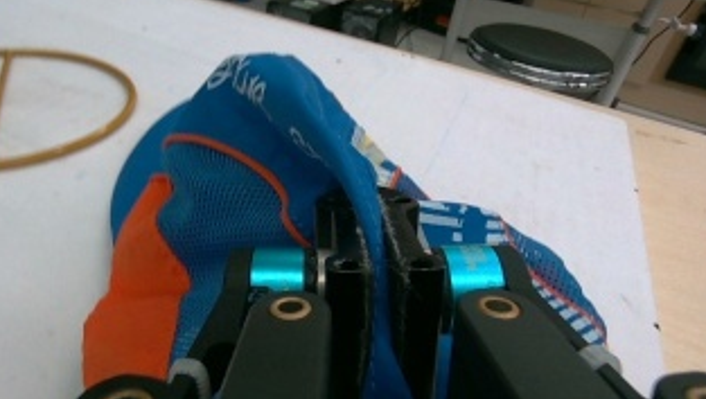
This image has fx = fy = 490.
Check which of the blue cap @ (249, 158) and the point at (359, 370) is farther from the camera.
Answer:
the blue cap @ (249, 158)
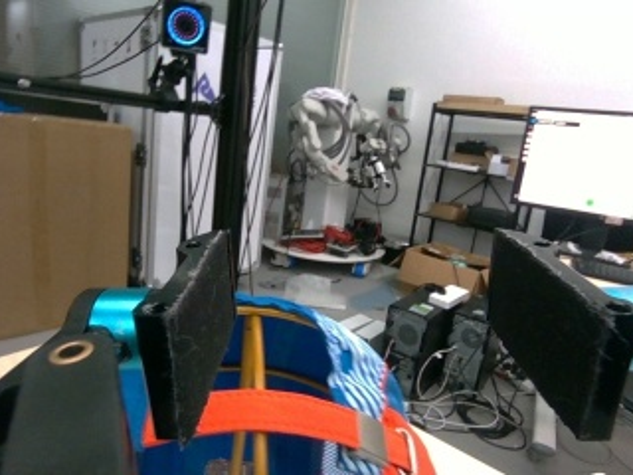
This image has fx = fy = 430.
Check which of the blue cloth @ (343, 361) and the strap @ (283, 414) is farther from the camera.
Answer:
the blue cloth
